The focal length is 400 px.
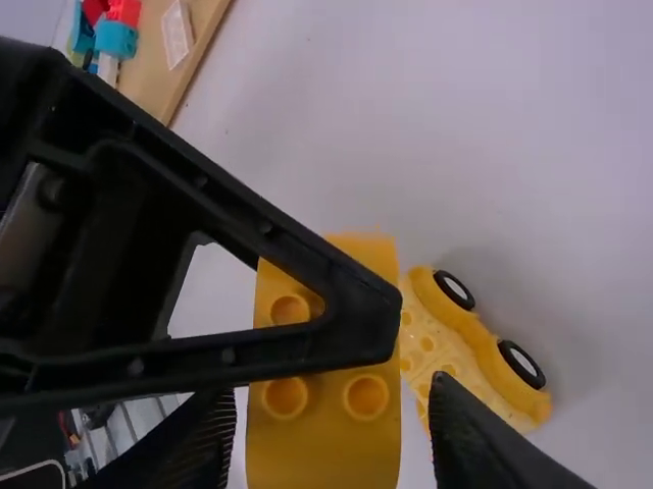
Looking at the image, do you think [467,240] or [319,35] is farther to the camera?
[319,35]

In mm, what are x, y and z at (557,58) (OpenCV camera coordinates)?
(116, -96, 199)

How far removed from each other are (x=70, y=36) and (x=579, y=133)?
59.2 centimetres

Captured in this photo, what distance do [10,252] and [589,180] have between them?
21.9cm

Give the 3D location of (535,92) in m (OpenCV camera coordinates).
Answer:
(0.107, -0.081, 0.205)

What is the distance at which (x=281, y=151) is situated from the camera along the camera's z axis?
0.312 metres

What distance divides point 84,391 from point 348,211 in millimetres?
220

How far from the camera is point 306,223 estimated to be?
293 mm

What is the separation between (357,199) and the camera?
268 mm

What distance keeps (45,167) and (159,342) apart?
0.037m

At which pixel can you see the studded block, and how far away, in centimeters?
[325, 437], 7.9 centimeters

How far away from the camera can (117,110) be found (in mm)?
73

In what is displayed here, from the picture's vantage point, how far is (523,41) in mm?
209

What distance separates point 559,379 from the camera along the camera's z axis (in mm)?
193

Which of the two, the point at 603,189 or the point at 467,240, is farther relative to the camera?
the point at 467,240

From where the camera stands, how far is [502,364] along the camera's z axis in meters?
0.182

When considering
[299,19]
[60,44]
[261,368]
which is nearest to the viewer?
[261,368]

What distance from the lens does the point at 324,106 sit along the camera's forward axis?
0.287 m
